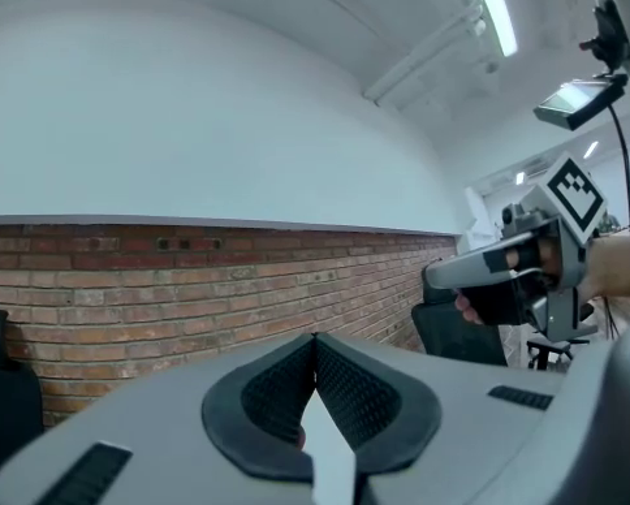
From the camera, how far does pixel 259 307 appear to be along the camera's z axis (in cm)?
72.1

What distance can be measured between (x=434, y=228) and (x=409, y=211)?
0.470m

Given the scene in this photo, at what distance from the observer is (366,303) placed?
3.498 feet

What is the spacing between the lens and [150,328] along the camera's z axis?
48.6 cm

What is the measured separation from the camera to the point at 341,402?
0.280ft

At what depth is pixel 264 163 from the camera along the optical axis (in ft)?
2.321

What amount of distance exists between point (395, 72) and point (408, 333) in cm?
210.8

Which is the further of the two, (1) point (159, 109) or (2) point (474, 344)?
(2) point (474, 344)

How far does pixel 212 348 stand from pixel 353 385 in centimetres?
68.0

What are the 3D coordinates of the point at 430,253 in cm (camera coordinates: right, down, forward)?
(112.9, 1.4, 176.6)

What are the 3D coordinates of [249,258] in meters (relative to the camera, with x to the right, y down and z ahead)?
(-0.255, 0.024, 0.738)

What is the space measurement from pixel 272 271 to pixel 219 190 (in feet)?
1.216

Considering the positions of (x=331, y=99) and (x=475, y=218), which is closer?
(x=331, y=99)

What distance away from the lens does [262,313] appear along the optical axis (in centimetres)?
72.2

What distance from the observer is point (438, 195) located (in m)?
1.971

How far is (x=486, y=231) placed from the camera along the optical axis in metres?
4.400

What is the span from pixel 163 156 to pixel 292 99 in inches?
29.83

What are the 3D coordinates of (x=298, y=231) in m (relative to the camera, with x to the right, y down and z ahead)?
(-0.076, -0.100, 0.899)

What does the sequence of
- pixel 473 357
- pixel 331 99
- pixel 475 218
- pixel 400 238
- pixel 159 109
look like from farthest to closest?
pixel 475 218
pixel 400 238
pixel 331 99
pixel 473 357
pixel 159 109

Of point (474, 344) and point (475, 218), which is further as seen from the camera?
point (475, 218)

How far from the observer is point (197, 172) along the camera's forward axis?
54.5cm

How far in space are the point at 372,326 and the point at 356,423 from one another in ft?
3.582

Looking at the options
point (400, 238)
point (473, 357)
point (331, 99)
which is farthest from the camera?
point (400, 238)
